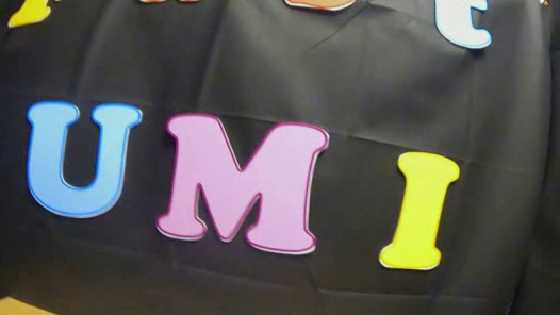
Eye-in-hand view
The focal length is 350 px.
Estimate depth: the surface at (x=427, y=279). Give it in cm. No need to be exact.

~72 cm

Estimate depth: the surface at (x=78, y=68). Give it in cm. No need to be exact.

~74 cm

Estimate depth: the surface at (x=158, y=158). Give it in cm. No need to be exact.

~74 cm

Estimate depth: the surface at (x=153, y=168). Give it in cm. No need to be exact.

~73 cm

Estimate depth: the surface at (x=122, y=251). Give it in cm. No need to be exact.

~71 cm

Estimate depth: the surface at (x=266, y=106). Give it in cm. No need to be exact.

~76 cm

